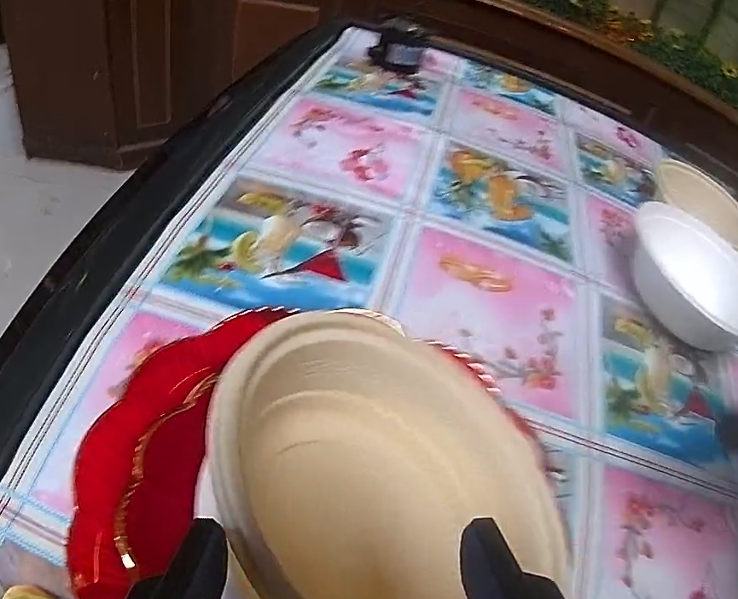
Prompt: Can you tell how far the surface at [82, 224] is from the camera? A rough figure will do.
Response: about 136 centimetres

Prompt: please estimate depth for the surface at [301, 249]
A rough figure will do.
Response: about 35 centimetres

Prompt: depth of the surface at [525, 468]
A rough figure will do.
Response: about 18 centimetres

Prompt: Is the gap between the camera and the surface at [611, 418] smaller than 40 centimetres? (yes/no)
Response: yes

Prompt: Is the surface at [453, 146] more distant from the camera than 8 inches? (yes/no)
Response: yes

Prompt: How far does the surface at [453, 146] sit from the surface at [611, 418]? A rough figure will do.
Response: about 29 centimetres

